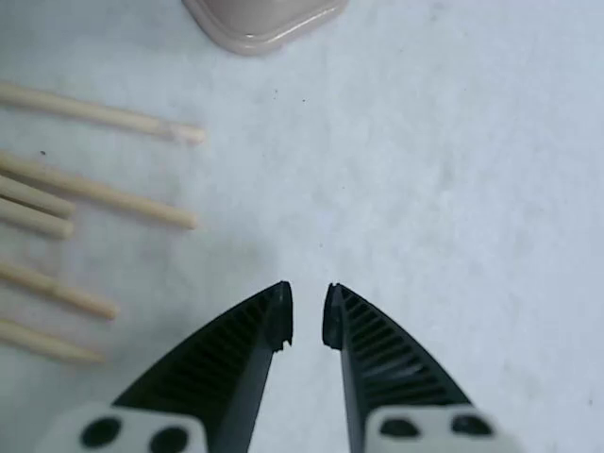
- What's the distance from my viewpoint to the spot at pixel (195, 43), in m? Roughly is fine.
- 0.21 metres
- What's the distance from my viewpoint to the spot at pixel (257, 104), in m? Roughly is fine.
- 0.21 metres
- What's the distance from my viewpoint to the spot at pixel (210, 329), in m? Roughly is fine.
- 0.11 metres
